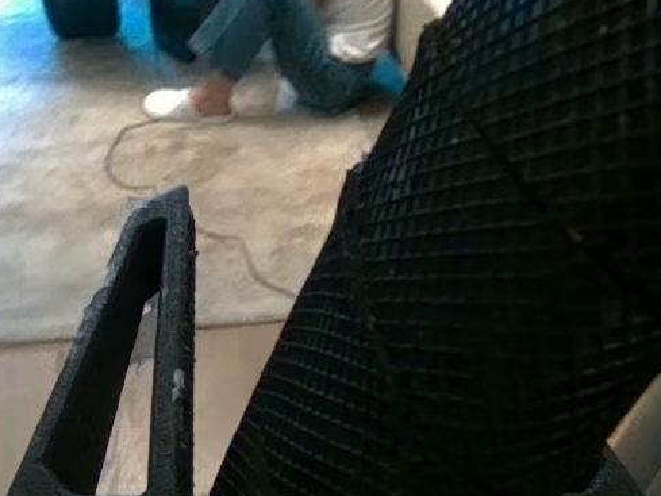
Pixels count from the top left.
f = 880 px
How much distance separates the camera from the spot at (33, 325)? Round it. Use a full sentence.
In this image, the depth of the spot at (33, 325) is roughly 73 inches.
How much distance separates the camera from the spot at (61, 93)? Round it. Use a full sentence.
In this image, the depth of the spot at (61, 93) is roughly 104 inches.
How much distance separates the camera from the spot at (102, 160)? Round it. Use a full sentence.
In this image, the depth of the spot at (102, 160) is roughly 93 inches.
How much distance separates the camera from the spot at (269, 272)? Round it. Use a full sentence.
In this image, the depth of the spot at (269, 272) is roughly 79 inches.
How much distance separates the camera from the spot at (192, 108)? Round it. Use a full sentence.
In this image, the depth of the spot at (192, 108) is roughly 99 inches.
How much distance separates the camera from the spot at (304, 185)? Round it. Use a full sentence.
In this image, the depth of the spot at (304, 185) is roughly 90 inches.
